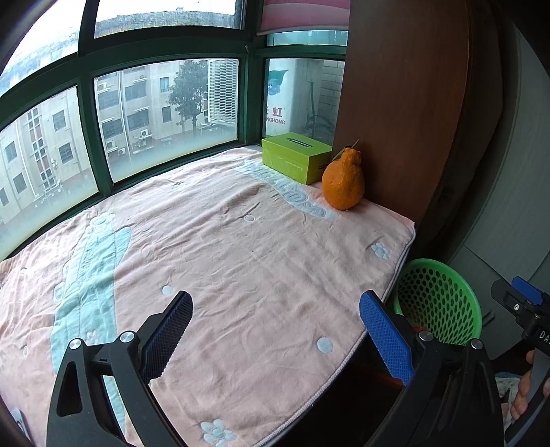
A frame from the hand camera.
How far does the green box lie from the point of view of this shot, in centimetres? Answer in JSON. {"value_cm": 54.9}
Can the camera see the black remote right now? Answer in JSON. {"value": false}
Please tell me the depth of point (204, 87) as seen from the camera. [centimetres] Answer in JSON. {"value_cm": 61.0}
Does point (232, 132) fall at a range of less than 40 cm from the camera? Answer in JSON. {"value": false}
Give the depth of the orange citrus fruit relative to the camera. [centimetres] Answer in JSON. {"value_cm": 43.8}
